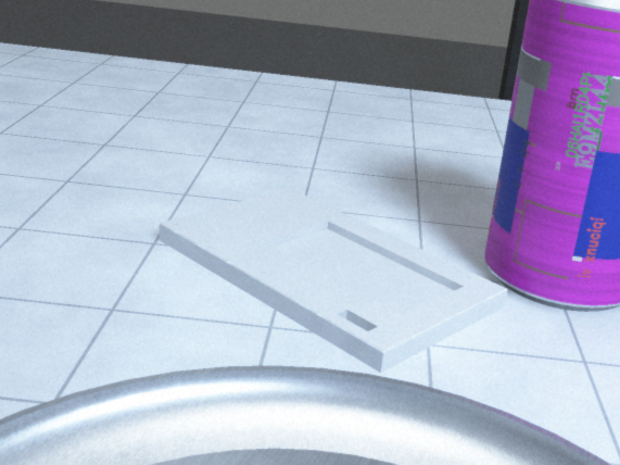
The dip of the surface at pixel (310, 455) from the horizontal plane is 0 degrees.
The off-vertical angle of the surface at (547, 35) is 0 degrees.
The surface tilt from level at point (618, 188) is 90 degrees.
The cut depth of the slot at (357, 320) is 0.4 cm.
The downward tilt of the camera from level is 24 degrees.
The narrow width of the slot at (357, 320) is 0.5 cm.
